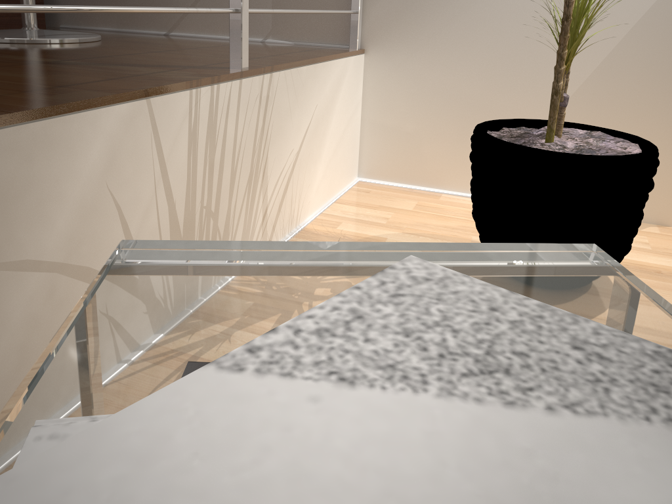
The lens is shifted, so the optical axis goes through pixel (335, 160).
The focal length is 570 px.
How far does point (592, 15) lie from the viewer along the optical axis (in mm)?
1233

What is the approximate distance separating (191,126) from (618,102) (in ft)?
4.13

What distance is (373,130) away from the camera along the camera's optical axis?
6.39ft

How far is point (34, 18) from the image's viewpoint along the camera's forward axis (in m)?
1.69

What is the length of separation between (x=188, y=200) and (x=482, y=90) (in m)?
1.09

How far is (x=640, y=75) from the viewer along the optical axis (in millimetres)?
1628

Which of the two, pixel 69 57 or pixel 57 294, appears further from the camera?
pixel 69 57

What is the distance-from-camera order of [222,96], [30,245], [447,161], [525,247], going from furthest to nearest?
[447,161] > [222,96] > [30,245] > [525,247]

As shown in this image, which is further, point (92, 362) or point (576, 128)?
point (576, 128)

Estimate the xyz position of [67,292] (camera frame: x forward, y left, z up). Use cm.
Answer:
(79, 37, -18)

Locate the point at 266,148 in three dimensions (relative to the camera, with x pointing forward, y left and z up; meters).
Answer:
(1.30, 0.16, 0.03)

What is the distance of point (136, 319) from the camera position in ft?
1.14

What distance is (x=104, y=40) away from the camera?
177cm

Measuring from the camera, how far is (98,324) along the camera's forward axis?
1.12 ft

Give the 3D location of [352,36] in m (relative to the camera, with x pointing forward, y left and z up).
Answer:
(1.86, -0.05, 0.40)

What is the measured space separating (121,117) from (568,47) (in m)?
0.91

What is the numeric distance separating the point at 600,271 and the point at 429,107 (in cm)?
145

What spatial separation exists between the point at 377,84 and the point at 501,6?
0.45 metres

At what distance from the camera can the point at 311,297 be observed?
38cm

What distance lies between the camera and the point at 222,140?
3.66 feet

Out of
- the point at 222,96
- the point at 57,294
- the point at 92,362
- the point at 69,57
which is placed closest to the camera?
the point at 92,362

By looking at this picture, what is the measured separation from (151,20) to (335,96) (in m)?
0.90

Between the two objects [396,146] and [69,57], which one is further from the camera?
[396,146]
